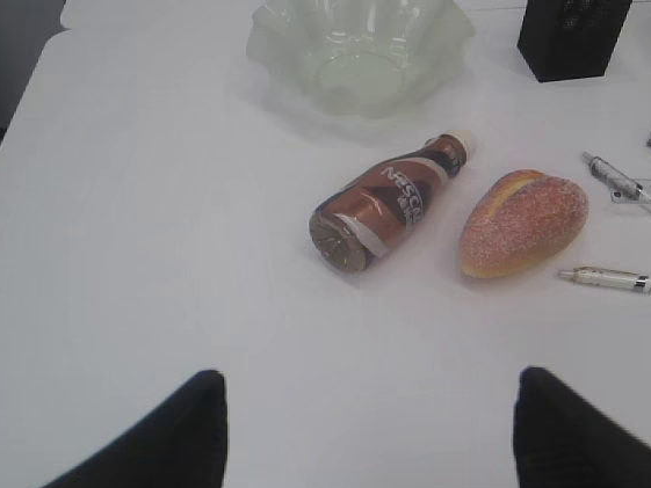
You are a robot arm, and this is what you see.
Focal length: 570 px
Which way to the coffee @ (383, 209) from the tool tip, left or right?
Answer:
right
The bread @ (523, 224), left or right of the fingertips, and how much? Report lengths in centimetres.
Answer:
right: 11
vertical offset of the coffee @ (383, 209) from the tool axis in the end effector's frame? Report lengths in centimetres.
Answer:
down: 4
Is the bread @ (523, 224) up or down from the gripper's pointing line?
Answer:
down
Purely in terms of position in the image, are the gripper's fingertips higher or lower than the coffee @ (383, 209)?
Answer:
Lower.
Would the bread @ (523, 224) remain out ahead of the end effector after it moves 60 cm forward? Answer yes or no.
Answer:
No.
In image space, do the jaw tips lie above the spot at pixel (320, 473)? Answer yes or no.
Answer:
Yes.
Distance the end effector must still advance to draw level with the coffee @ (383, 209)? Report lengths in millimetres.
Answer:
293
